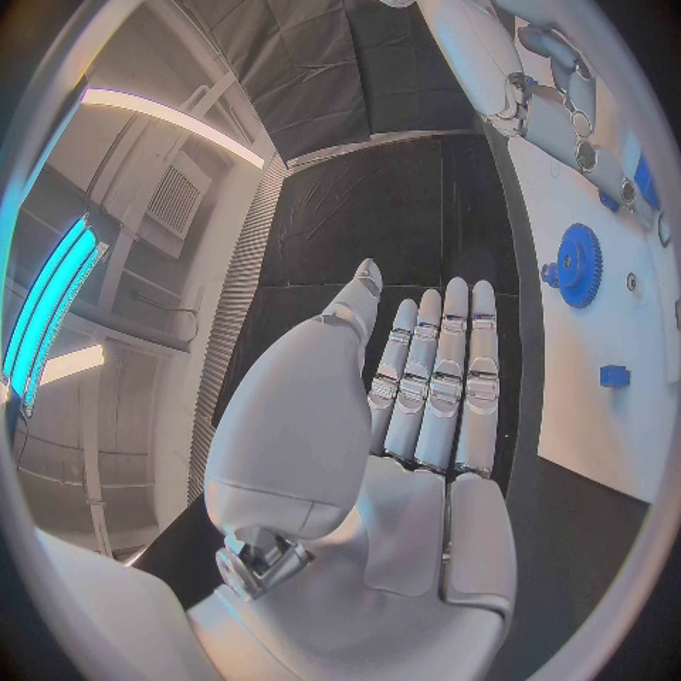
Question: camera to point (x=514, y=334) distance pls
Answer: 0.491 m

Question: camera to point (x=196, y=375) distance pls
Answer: 1.176 m

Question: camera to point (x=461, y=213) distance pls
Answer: 0.633 m

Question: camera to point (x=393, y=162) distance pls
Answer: 0.835 m

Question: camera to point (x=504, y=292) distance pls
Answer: 0.525 m

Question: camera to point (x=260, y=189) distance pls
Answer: 1.347 m

